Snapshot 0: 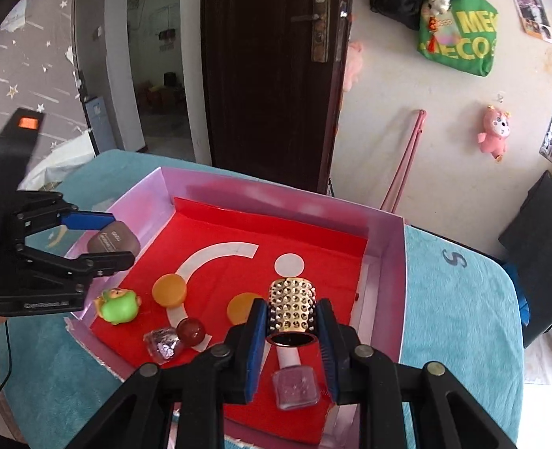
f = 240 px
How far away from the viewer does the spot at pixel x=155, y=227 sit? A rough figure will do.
Roughly 305 millimeters.
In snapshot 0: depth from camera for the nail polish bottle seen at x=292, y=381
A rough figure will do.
Roughly 153 millimeters.
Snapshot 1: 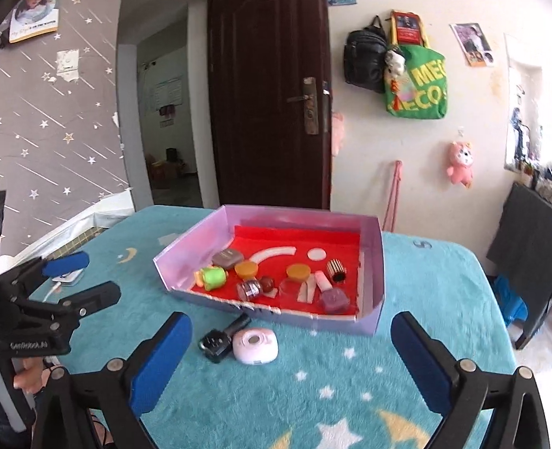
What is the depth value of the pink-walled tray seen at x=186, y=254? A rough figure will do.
Roughly 391 millimeters.
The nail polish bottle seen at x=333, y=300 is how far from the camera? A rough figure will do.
Roughly 294 millimeters.
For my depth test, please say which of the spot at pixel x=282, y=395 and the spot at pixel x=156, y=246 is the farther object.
The spot at pixel x=156, y=246.
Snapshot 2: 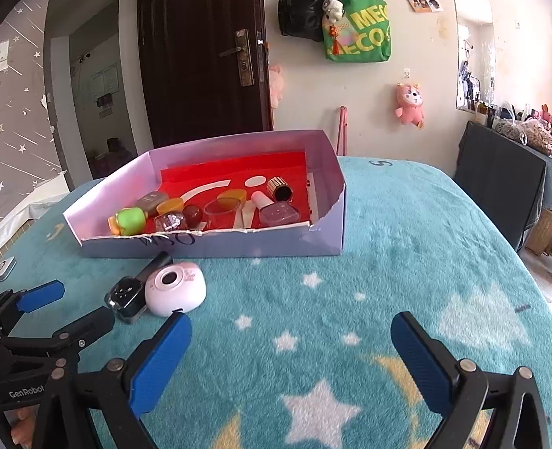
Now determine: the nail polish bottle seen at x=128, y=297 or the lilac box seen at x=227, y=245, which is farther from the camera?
The lilac box.
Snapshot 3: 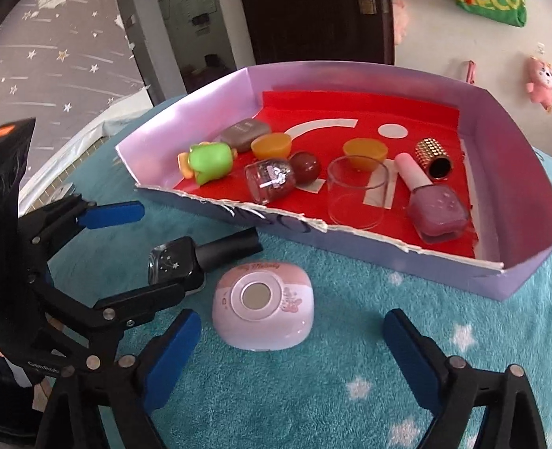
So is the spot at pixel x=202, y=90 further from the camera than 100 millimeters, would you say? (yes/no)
Yes.
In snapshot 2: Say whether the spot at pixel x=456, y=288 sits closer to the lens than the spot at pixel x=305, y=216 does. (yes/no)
Yes.
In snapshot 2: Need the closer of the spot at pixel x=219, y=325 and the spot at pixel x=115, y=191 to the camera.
The spot at pixel x=219, y=325.
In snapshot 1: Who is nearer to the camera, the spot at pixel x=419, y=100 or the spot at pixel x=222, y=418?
The spot at pixel x=222, y=418.
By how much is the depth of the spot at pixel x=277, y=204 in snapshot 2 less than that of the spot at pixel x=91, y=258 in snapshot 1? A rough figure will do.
228 millimeters.
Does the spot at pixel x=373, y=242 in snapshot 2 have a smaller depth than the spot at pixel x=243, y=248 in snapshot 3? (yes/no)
No.
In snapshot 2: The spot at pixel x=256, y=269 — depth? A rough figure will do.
Roughly 203 millimeters.
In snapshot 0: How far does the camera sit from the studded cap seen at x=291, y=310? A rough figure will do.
Roughly 110 millimeters.
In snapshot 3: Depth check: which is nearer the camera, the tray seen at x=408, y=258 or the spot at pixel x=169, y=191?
The tray seen at x=408, y=258.
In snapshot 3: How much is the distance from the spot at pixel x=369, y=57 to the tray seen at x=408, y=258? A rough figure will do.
Roughly 906 millimeters.
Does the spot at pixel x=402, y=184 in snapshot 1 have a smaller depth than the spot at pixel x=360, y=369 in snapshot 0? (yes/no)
No.
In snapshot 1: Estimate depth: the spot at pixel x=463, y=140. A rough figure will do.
Roughly 955 millimeters.
